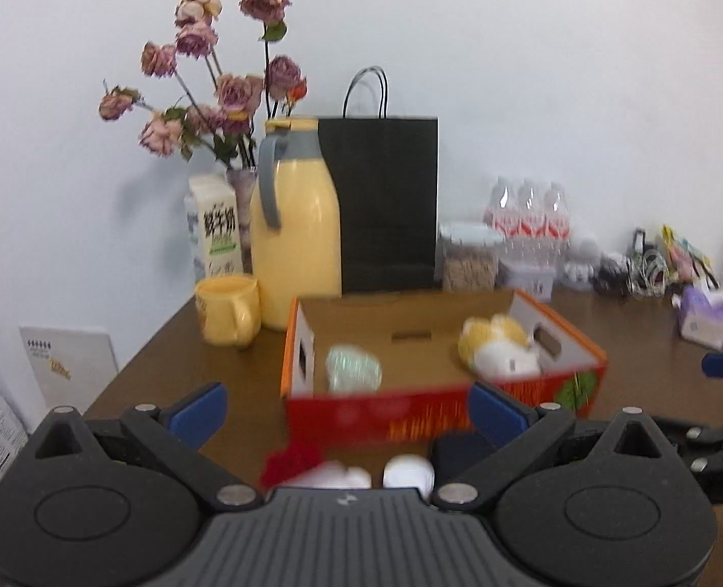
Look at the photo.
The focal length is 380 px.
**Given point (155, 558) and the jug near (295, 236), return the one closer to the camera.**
The nearer to the camera, of point (155, 558) and the jug near (295, 236), is point (155, 558).

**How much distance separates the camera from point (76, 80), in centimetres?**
Measured from the camera, point (76, 80) is 62.5 centimetres away.

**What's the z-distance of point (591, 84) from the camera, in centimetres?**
Point (591, 84) has a depth from the camera of 65.0 centimetres.

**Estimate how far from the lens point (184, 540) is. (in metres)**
Relative to the camera, point (184, 540) sits at a depth of 0.044 metres.

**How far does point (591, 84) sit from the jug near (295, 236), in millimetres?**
Measured point to point, the jug near (295, 236) and point (591, 84) are 749 millimetres apart.

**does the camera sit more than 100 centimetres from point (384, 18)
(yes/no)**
no

